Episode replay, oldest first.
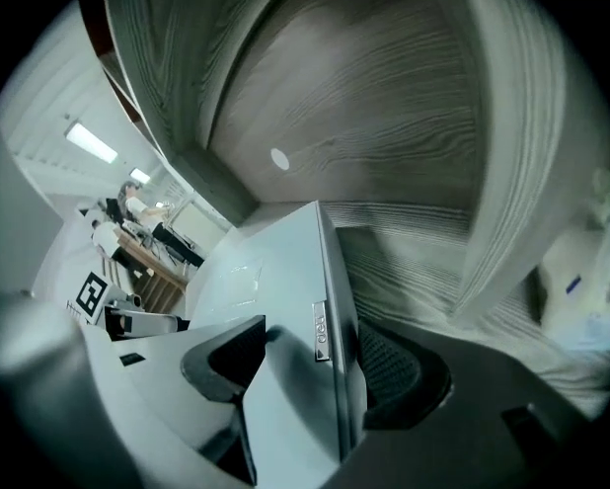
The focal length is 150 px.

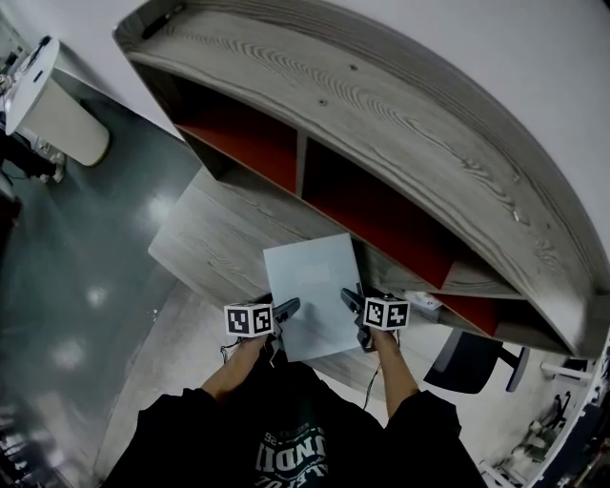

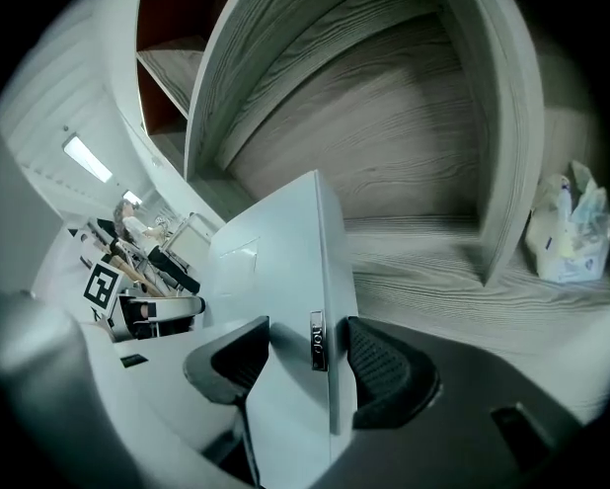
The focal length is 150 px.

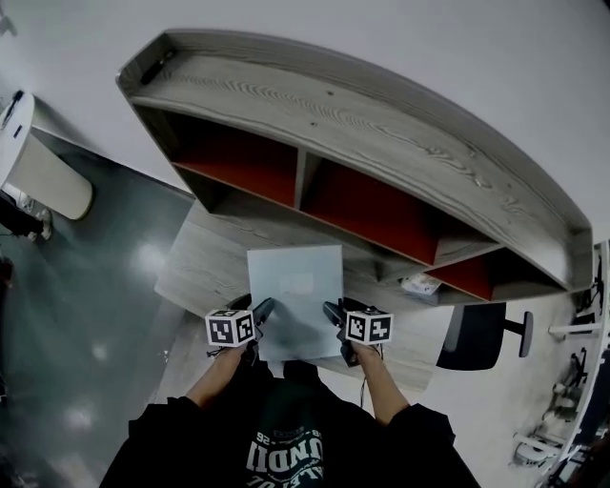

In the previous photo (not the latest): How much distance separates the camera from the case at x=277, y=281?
4.3 inches
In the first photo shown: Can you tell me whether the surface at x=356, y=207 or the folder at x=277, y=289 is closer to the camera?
The folder at x=277, y=289
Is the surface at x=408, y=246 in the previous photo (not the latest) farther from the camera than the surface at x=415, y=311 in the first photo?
Yes
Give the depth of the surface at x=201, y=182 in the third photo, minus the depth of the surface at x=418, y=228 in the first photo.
10.5 inches
